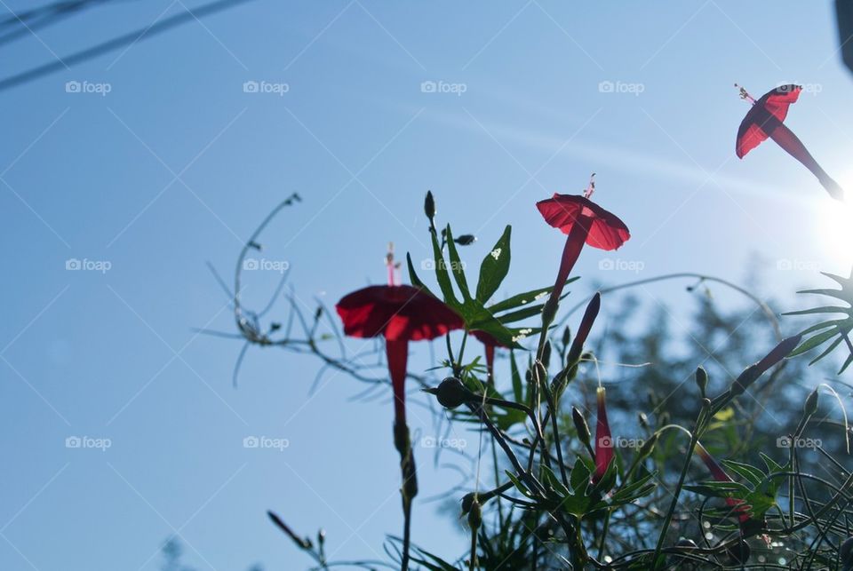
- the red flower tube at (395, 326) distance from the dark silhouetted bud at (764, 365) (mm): 87
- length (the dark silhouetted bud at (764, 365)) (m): 0.021
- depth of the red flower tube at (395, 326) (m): 0.271
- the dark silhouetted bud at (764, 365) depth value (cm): 28.1
